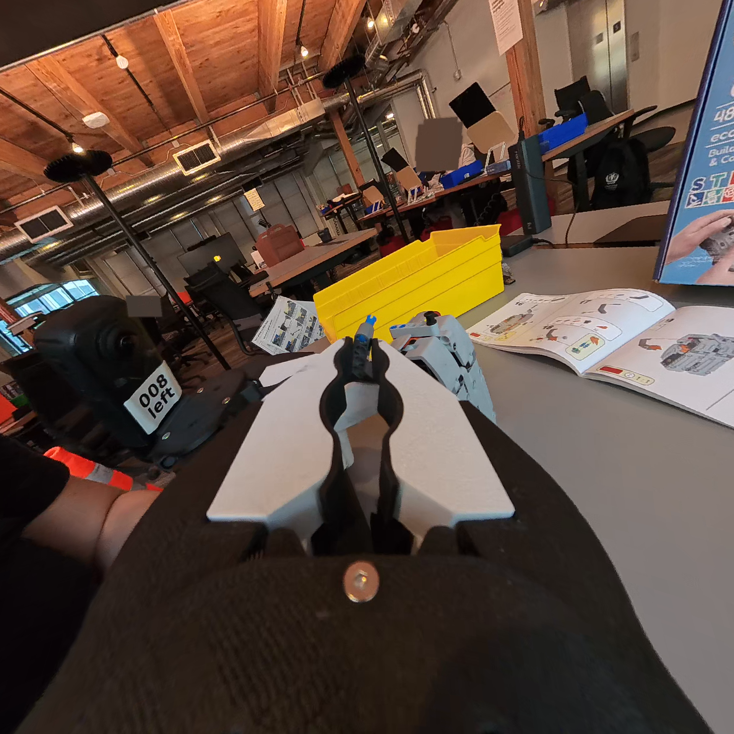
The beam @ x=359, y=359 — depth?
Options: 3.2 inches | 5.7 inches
5.7 inches
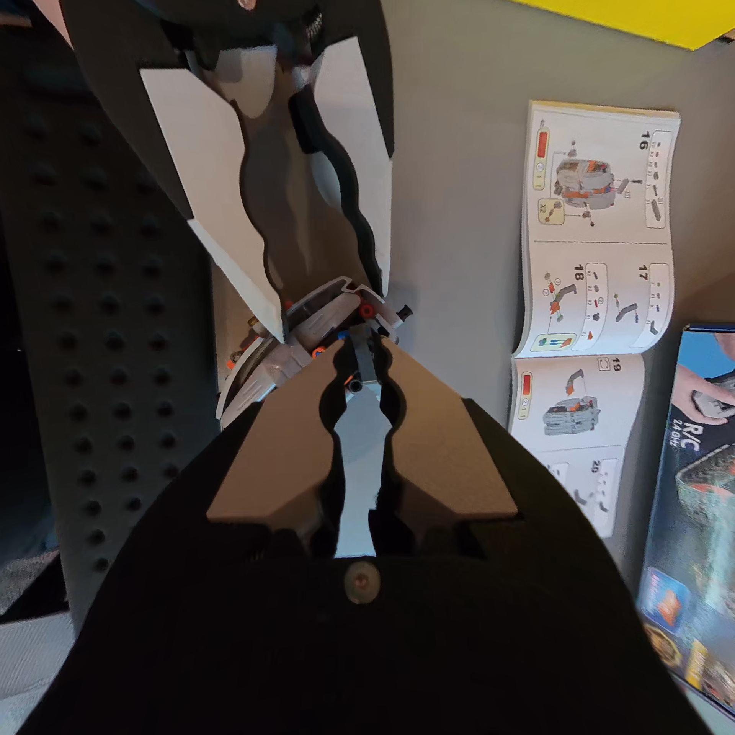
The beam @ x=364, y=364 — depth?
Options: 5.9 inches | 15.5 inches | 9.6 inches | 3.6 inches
5.9 inches
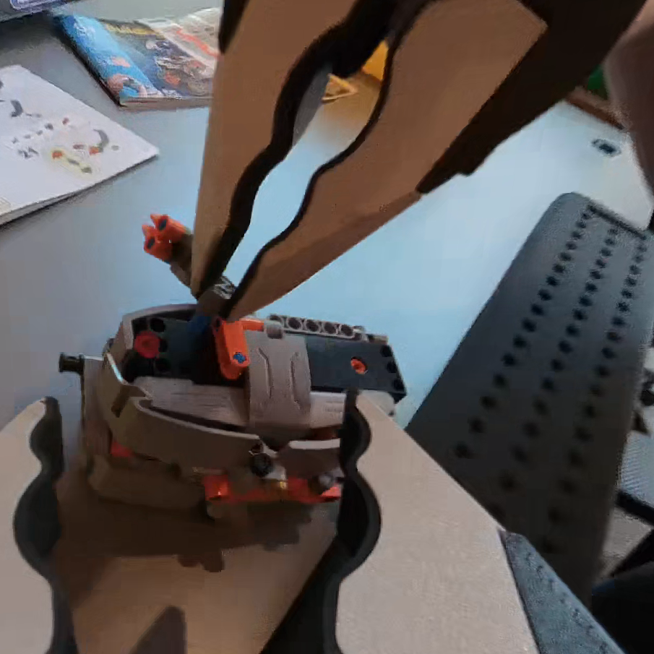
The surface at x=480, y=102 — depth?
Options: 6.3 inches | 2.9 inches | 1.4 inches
6.3 inches
